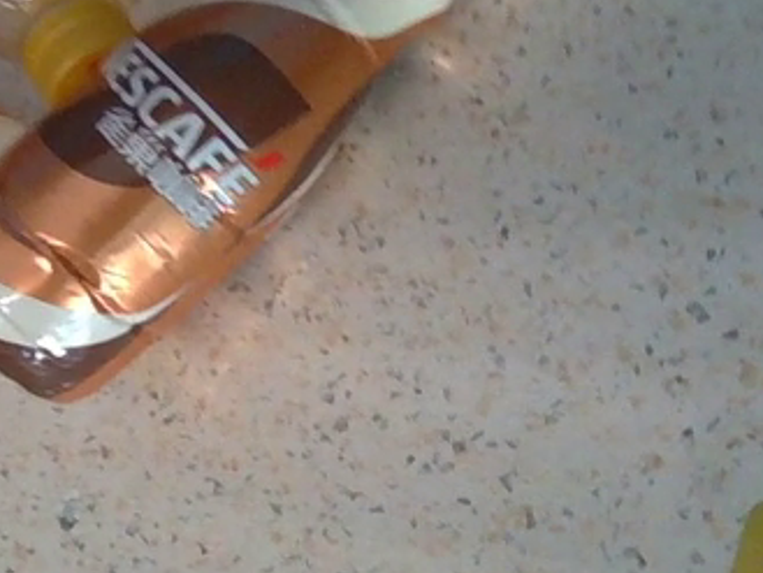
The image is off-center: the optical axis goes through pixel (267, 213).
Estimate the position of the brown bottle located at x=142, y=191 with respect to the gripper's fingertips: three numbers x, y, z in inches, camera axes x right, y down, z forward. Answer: (-1.1, -1.5, 3.9)
